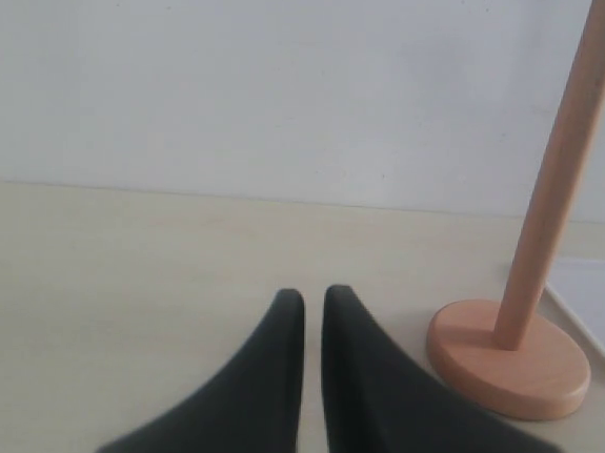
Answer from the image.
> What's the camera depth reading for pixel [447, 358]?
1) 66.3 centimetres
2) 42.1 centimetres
2) 42.1 centimetres
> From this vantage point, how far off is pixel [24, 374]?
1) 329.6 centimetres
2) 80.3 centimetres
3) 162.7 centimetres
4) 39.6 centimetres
4) 39.6 centimetres
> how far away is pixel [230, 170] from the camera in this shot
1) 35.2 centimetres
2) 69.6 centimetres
2) 69.6 centimetres
